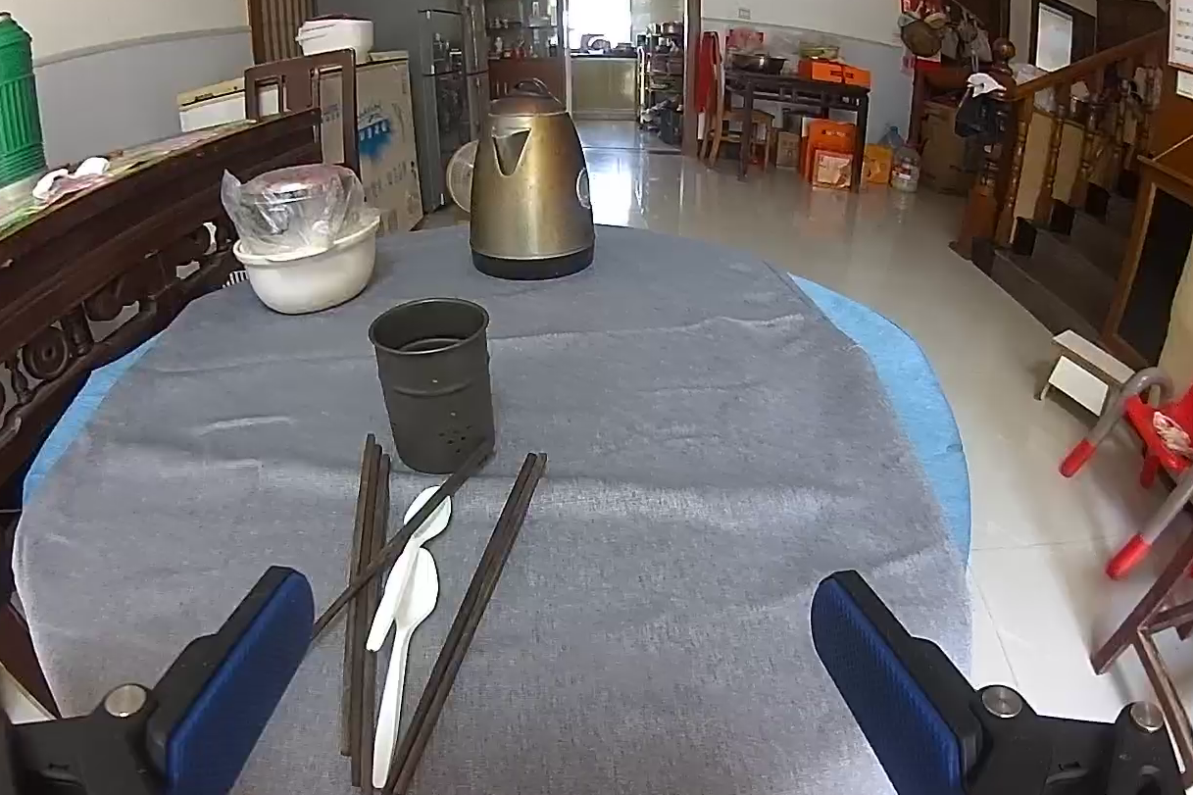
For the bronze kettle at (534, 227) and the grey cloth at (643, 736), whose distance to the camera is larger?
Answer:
bronze kettle
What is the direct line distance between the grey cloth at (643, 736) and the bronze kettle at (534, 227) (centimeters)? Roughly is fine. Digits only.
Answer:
55
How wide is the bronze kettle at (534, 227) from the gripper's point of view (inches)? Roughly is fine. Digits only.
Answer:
5
